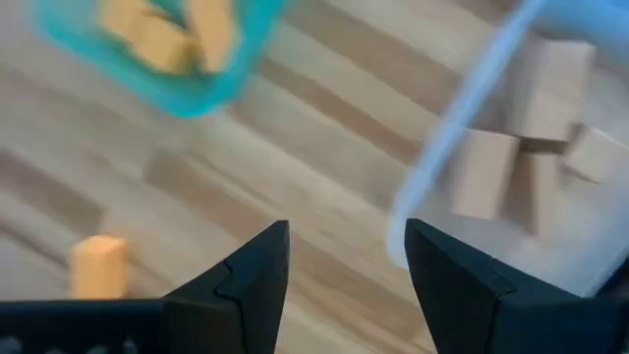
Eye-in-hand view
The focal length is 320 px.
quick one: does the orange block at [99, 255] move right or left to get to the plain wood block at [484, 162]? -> Right.
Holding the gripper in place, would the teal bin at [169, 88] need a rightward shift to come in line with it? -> Yes.
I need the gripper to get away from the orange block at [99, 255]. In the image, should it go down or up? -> Up.
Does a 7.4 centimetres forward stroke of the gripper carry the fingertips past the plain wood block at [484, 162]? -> No.
